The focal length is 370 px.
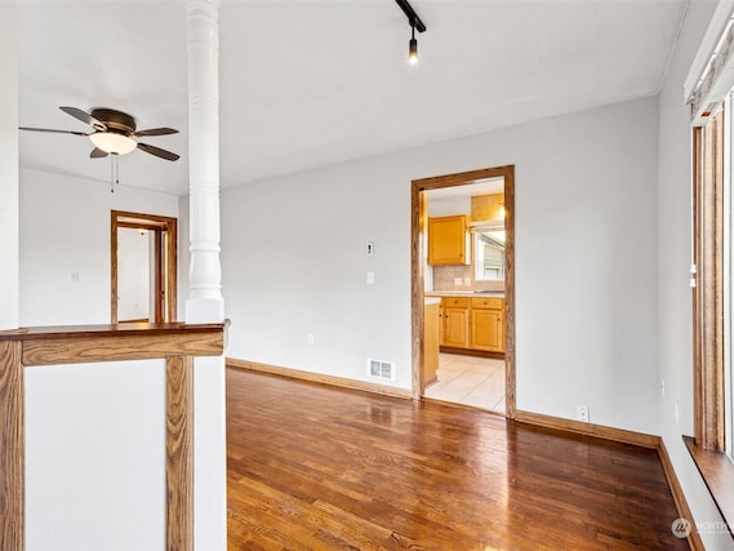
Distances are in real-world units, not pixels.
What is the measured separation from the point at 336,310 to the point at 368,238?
0.89 meters

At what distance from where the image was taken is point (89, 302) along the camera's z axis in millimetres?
4541

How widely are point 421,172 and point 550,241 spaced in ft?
4.32

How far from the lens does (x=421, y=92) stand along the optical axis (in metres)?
2.50

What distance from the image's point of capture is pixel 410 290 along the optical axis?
11.7 feet

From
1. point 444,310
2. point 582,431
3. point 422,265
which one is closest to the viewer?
point 582,431

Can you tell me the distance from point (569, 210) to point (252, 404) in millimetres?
3175

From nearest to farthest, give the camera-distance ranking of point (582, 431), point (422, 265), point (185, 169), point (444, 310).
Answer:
point (582, 431), point (422, 265), point (185, 169), point (444, 310)

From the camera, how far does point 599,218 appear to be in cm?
275

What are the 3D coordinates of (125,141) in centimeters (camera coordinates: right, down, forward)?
(-181, -100, 267)

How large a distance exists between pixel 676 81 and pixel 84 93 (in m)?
3.54

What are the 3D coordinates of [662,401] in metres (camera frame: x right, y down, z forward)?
(1.90, 0.82, 2.43)

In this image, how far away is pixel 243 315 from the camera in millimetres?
4842

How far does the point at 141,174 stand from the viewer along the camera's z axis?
4.39 meters

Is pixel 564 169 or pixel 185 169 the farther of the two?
pixel 185 169

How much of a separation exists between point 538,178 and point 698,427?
78.6 inches

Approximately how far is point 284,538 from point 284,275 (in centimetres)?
315

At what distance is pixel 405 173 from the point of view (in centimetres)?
361

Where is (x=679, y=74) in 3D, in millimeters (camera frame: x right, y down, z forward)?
(1608, -1039, 1944)

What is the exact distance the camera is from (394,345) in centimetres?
368

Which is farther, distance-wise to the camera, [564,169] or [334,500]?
[564,169]

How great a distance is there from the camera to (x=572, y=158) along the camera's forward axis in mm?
2853

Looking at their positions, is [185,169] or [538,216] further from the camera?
[185,169]
